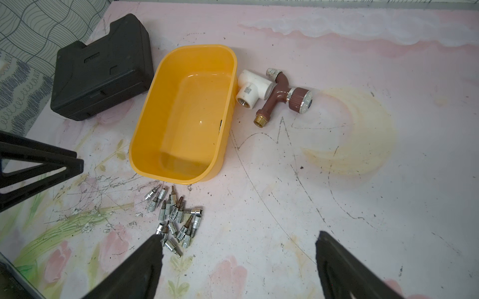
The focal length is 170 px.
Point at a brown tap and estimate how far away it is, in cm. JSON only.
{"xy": [298, 97], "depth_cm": 27.9}
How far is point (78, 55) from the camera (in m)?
0.407
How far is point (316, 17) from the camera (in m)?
0.364
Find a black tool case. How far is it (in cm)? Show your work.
Location: (103, 72)
Edge pixels: (87, 45), (115, 104)
Span in the image = √((115 − 87)² + (104 − 45)²) = 65 px
Physical span ≈ 15.1 cm
Distance from the camera = focal length × physical span ÷ span in the image = 170 × 15.1 ÷ 65 = 39.5 cm
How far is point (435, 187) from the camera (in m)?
0.233
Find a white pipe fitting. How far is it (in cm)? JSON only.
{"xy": [257, 86], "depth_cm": 30.7}
